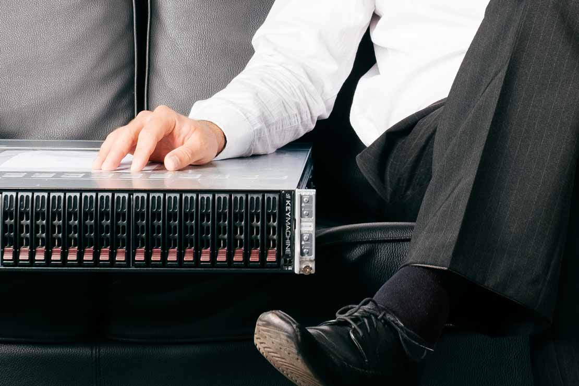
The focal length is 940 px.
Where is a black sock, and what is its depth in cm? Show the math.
Position in the image: (419, 300)
Opposite edges: (394, 275), (444, 324)
Size in pixels = sqrt((444 - 394)**2 + (324 - 275)**2) = 70 px
Actual size ~ 8.5 cm
Distance from the camera = focal length * actual size / size in pixels = 940 * 8.5 / 70 = 114.1 cm
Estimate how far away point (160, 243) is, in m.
1.186
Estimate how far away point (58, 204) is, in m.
1.177
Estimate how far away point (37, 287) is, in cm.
135.2
